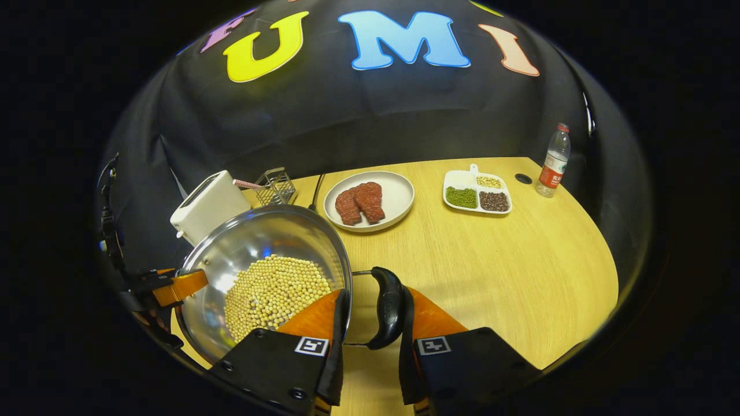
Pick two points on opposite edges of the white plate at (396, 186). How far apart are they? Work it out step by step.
Physical size ≈ 20.5 cm
Opposite edges: (324, 209), (414, 193)
Apparent size = √((414 − 324)² + (209 − 193)²) = 91 px
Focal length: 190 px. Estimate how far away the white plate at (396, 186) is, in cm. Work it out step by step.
Depth = focal length × physical size ÷ apparent size = 190 × 20.5 ÷ 91 = 42.8 cm
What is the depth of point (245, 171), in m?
0.588
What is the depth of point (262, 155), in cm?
54.9
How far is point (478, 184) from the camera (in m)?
0.394
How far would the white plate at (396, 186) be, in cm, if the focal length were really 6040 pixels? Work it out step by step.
Depth = focal length × physical size ÷ apparent size = 6040 × 20.5 ÷ 91 = 1360.7 cm
